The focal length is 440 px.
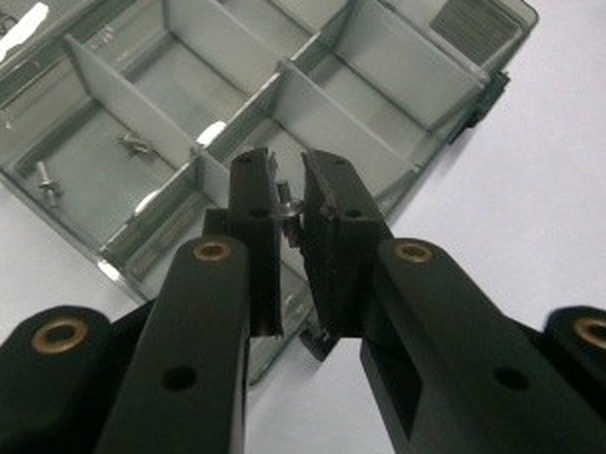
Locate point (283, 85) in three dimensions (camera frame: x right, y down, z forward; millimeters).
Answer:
(-8, -57, 173)

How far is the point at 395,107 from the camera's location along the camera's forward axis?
21.7 cm

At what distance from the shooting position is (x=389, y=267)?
0.077 meters

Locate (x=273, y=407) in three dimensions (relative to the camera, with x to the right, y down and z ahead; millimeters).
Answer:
(-12, 71, 172)

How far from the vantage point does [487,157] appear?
0.224 metres

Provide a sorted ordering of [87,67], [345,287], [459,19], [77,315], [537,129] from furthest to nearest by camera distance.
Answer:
[537,129] > [459,19] > [87,67] > [345,287] > [77,315]

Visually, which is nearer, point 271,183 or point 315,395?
point 271,183

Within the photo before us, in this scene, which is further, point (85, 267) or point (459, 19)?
point (459, 19)

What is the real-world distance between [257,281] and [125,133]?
12.8cm

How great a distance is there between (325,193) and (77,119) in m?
0.139

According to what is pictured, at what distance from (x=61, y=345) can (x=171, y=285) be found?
0.060 ft

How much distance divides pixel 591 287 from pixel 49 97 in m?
0.265

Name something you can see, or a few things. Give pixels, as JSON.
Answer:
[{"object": "small screw", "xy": [291, 203]}, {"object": "open organizer box", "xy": [139, 85]}]

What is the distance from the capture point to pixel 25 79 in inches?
5.61

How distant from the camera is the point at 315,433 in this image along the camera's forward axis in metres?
0.173

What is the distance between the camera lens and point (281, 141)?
199mm

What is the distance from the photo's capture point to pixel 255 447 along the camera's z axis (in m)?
0.166

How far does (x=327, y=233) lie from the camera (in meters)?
0.088
